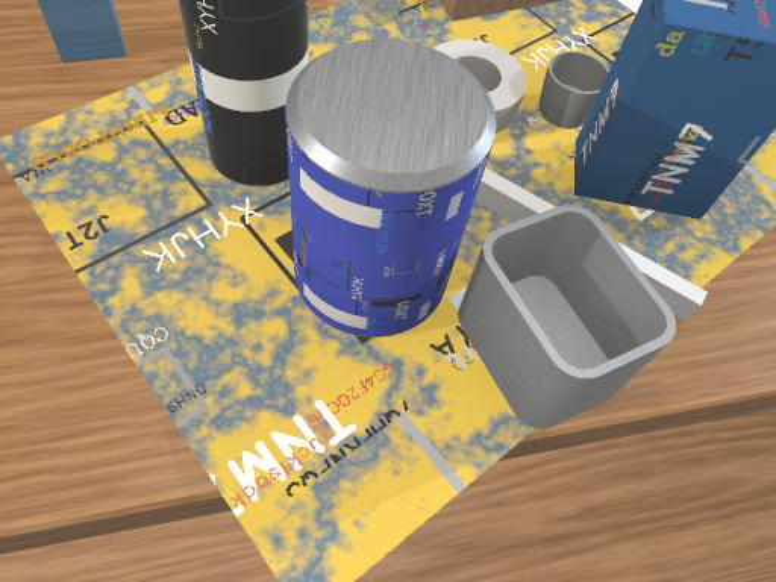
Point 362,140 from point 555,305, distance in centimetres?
14.6
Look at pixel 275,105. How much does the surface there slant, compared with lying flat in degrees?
90
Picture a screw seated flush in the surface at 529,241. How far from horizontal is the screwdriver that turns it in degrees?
0
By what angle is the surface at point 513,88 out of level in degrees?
1
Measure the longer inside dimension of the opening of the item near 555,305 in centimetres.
6.6
